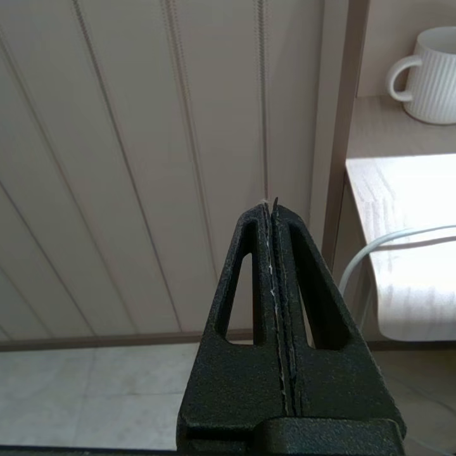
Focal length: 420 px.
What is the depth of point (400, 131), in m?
0.594
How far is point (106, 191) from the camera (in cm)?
85.8
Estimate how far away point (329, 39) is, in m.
0.533
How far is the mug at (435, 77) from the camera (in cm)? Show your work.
Real size ~ 13.2 cm
Endpoints: (421, 120), (454, 27)
Size in pixels = sqrt((454 - 421)**2 + (120 - 27)**2) = 99 px
Depth = focal length * real size / size in pixels = 420 * 13.2 / 99 = 56.0 cm
